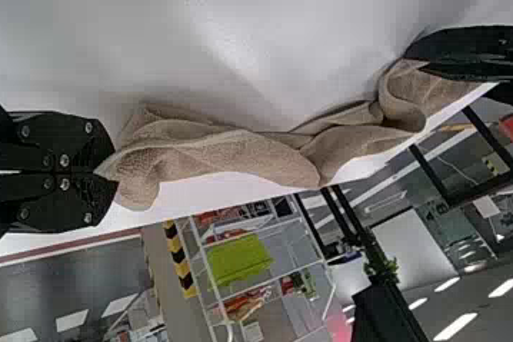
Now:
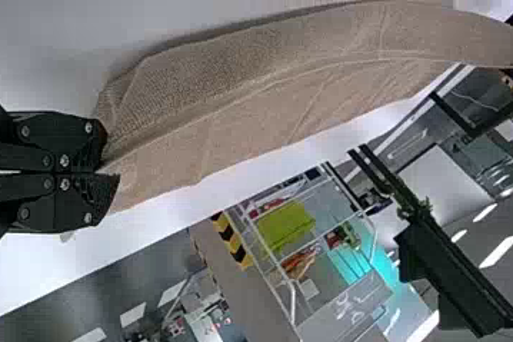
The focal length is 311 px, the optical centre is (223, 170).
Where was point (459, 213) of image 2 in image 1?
[422, 280]
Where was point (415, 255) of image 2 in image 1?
[370, 319]
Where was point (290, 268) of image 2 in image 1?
[233, 308]
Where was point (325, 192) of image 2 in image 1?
[291, 232]
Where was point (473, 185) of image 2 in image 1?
[440, 254]
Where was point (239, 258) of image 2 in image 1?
[185, 285]
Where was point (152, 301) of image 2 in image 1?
[97, 309]
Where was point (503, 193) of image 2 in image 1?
[467, 269]
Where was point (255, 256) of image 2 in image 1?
[199, 287]
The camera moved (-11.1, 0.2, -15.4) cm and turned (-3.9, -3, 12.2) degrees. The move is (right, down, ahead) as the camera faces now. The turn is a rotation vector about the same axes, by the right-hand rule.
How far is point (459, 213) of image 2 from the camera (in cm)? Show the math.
Match in image 1: (422, 280)
Lens distortion: small
Corrected for the turn = (422, 280) rotated by (3.9, 3, -12.2) degrees = (459, 214)
Parallax in y = 214 - 213 = 1 px, too small to triangulate
Depth by eye ≈ 1026.1 cm
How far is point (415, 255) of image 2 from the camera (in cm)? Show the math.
Match in image 1: (370, 319)
Lens distortion: small
Corrected for the turn = (370, 319) rotated by (3.9, 3, -12.2) degrees = (412, 262)
Parallax in y = 262 - 255 = 7 px, too small to triangulate
Depth by eye ≈ 201.6 cm
